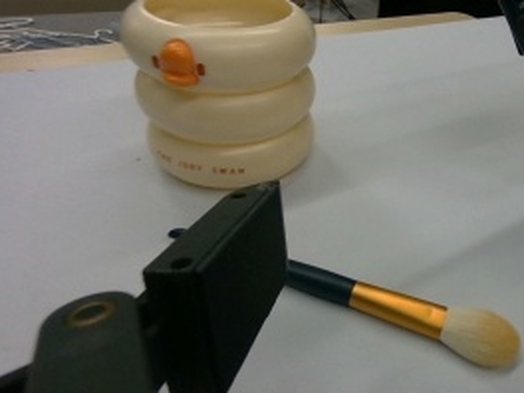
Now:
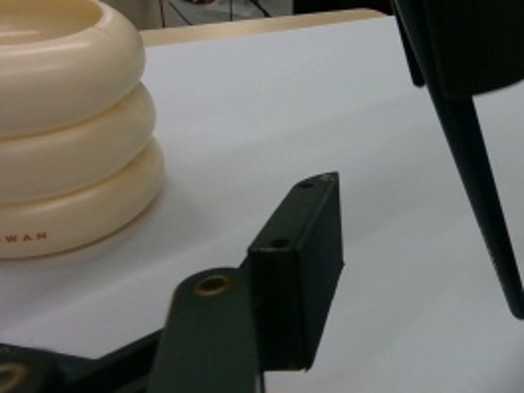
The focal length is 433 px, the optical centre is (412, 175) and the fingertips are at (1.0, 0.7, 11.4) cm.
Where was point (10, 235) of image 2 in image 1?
[223, 168]
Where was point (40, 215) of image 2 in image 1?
[240, 156]
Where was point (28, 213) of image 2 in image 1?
[233, 153]
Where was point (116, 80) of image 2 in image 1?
[298, 57]
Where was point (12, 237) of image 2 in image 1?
[224, 169]
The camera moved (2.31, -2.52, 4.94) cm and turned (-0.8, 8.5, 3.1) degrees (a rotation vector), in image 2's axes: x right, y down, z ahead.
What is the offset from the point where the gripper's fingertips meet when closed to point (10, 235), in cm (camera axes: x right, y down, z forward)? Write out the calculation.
In image 1: (223, 168)
Lens distortion: small
Without the rotation = (223, 168) rotated by (0.8, -8.5, -3.1) degrees = (140, 174)
Disparity in x = 140 − 10 = 130 px
Pixels from centre = 140 − 412 = -272 px
Depth = (focal length × move right − pixels from centre × move ahead) ÷ disparity = (433 × 2.31 − (-272) × 4.94) ÷ 130 = (1000.23 − (-1343.68)) ÷ 130 = 2343.91 ÷ 130 = 18.0 cm
Right of the camera ≈ -16.9 cm
Down from the camera ≈ 2.5 cm
Offset = (right, down, depth) − fingertips = (-16.9, 2.5, 18.0) − (1.0, 0.7, 11.4) = (-17.9, 1.8, 6.6) cm
Would the fingertips close on that exact spot? no
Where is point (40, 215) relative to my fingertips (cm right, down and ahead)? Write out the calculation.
In image 1: (240, 156)
Lens distortion: small
Without the rotation = (240, 156) rotated by (0.8, -8.5, -3.1) degrees = (159, 160)
Disparity in x = 159 − 40 = 119 px
Pixels from centre = 159 − 412 = -253 px
Depth = (focal length × move right − pixels from centre × move ahead) ÷ disparity = (433 × 2.31 − (-253) × 4.94) ÷ 119 = (1000.23 − (-1249.82)) ÷ 119 = 2250.05 ÷ 119 = 18.9 cm
Right of the camera ≈ -16.5 cm
Down from the camera ≈ 1.8 cm
Offset = (right, down, depth) − fingertips = (-16.5, 1.8, 18.9) − (1.0, 0.7, 11.4) = (-17.5, 1.1, 7.5) cm
Would the fingertips close on that exact spot? no
